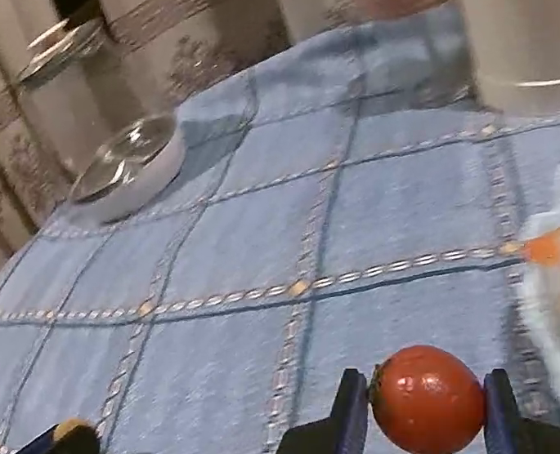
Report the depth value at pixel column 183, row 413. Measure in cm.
26.9 cm, roughly.
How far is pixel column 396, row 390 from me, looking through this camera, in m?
That's 0.107 m.
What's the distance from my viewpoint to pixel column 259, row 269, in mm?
Looks like 334 mm.
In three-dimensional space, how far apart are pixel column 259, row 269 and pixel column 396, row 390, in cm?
Roughly 23.1 cm.
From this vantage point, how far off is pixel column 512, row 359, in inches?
That's 7.9 in.
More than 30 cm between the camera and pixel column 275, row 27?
yep
